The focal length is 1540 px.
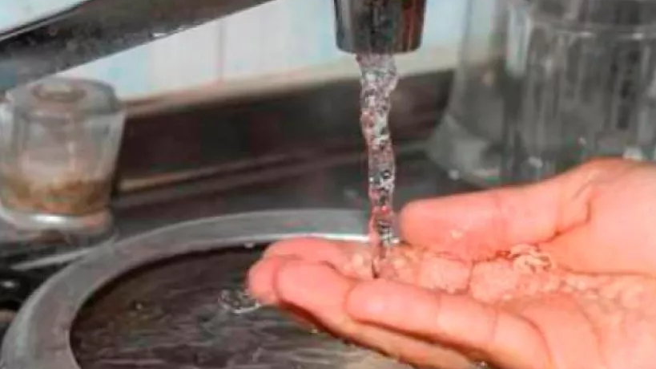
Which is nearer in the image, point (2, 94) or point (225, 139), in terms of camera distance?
point (2, 94)

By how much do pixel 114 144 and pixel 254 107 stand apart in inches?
4.5

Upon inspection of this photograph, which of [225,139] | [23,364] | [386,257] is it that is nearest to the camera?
[23,364]

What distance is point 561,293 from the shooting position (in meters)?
0.54

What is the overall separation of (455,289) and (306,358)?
0.06 meters

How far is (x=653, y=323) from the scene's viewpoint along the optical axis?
0.50 m

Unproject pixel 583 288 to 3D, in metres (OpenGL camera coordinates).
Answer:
(0.09, -0.04, -0.54)

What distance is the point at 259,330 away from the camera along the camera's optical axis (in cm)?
54

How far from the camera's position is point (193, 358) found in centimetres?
51

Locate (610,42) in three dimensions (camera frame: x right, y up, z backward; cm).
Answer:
(15, 8, -83)

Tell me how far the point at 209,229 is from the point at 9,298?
11 cm

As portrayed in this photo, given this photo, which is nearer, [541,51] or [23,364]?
[23,364]

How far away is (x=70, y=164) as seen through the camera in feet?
2.30

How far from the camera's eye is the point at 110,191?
74 cm

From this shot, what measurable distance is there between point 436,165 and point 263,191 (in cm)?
11

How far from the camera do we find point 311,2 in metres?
0.82

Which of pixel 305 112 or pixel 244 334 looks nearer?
pixel 244 334

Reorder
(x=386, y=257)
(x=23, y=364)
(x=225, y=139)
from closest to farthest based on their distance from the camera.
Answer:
(x=23, y=364) → (x=386, y=257) → (x=225, y=139)

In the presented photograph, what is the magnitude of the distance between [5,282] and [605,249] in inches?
9.9

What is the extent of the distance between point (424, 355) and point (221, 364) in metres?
0.07

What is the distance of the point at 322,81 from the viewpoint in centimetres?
83

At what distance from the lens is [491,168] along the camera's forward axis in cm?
85

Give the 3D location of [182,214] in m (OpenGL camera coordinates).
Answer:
(-0.07, -0.01, -0.77)
